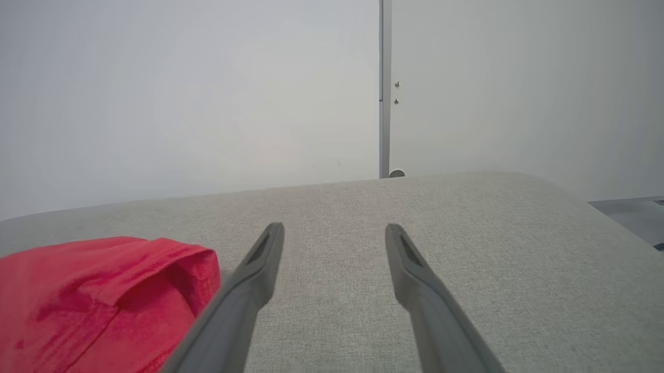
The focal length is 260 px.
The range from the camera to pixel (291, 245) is twenty-nine centimetres.
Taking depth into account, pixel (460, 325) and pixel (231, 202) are thirty-nine centimetres apart.
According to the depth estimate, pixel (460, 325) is six centimetres from the camera.
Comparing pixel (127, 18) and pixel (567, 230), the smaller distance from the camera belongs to pixel (567, 230).
